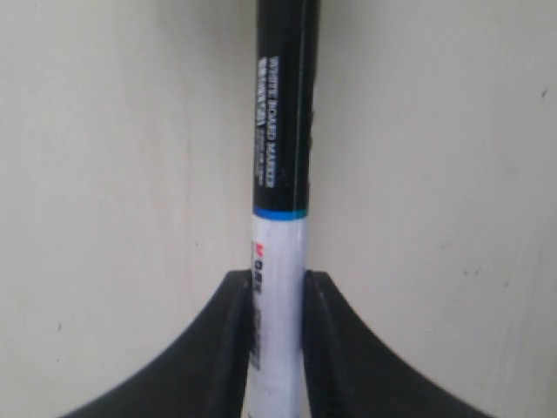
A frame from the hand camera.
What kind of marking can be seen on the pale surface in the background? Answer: Small scattered dark specks
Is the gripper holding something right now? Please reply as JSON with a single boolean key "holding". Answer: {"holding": true}
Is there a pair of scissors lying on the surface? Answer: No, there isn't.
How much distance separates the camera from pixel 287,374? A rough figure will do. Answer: The depth is 11 cm.
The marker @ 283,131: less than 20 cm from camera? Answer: Yep
